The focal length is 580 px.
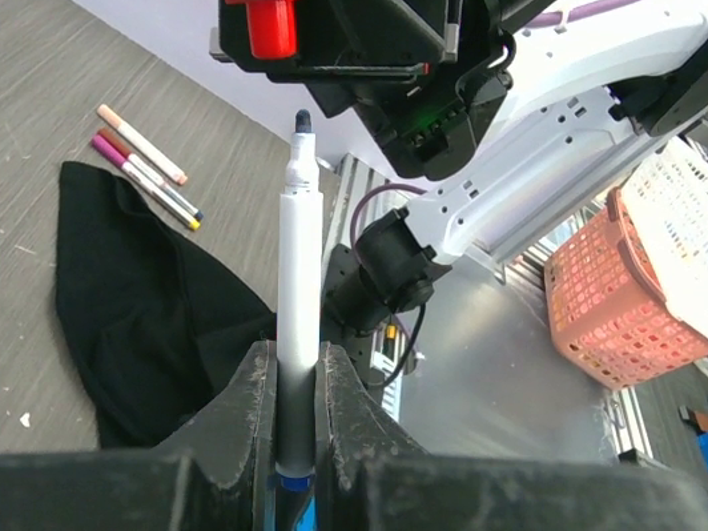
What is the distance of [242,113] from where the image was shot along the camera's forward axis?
0.782 metres

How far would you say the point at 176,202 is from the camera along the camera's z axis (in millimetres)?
590

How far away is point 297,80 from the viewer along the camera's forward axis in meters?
0.181

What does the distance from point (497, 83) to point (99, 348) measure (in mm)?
339

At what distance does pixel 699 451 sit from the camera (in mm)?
2865

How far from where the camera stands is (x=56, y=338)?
17.06 inches

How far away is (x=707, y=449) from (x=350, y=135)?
286.0cm

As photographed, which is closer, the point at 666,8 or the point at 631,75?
the point at 666,8

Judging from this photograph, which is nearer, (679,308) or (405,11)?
(405,11)

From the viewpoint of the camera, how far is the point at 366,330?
24.45 inches

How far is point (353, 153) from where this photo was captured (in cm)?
87.4

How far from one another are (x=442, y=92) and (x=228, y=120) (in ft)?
1.668

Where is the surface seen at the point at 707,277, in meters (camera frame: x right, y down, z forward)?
(0.419, 0.015, 0.725)

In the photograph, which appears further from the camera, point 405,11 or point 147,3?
point 147,3

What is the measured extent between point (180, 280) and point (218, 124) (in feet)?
0.964

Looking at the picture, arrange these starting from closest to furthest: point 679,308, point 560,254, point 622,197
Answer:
point 679,308 → point 622,197 → point 560,254

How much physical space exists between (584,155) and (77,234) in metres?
0.437

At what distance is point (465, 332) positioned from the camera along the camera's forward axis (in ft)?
2.558

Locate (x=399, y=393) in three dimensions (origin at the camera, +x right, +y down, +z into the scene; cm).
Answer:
(4.9, 14.1, 63.4)

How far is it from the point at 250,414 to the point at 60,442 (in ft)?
1.220

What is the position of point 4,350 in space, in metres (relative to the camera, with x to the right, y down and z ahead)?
(-0.261, 0.063, 0.403)

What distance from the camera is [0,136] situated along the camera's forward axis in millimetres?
514

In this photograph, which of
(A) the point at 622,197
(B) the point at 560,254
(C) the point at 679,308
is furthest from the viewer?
(B) the point at 560,254
